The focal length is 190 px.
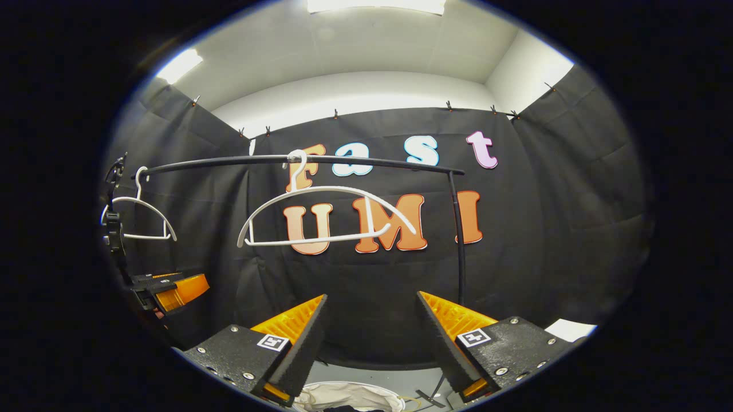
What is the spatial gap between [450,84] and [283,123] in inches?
77.86

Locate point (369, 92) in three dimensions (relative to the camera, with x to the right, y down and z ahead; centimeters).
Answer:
(1.6, -135.7, 151.0)

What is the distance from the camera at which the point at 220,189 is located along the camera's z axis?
905 millimetres

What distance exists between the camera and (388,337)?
750mm

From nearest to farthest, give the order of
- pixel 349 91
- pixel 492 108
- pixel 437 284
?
pixel 437 284 < pixel 492 108 < pixel 349 91

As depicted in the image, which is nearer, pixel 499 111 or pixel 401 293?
pixel 401 293

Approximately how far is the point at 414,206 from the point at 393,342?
2.778 ft

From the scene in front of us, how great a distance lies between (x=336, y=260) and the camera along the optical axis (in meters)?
0.894

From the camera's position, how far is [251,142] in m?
1.238

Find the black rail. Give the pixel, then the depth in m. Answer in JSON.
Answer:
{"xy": [297, 159], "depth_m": 0.344}

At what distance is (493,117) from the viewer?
912mm

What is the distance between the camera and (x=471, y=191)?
2.799 ft

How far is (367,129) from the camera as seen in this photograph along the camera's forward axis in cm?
109.9

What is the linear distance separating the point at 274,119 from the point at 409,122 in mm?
1354

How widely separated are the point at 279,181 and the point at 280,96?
1430mm

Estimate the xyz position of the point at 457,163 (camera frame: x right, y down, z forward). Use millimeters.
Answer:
(500, -294, 905)

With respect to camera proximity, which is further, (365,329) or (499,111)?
(499,111)

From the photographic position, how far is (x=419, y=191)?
0.910 meters
